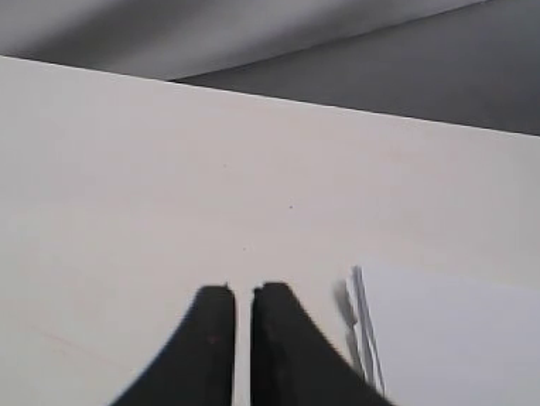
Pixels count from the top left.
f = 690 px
Q1. Who is nearer to the camera, the spot at pixel <185, 129> or the spot at pixel <150, 377>?
A1. spot at pixel <150, 377>

Q2. Compute the depth of the spot at pixel <33, 94> in camera coordinates. Use cm.
A2. 62.4

Q3. Tell me the distance from the camera to the spot at pixel <484, 27>. Use cm.
A3. 101.1

Q4. Seen from the camera, which is farther off, the spot at pixel <142, 392> or the spot at pixel <393, 160>?
A4. spot at pixel <393, 160>

Q5. is the spot at pixel <45, 29> further away than 190 cm from cam
True or false?
A5. False.

Q6. What's the as-the-crow-flies distance from the spot at pixel <33, 94> to the spot at pixel <45, 29> (cm)?
A6. 33.6

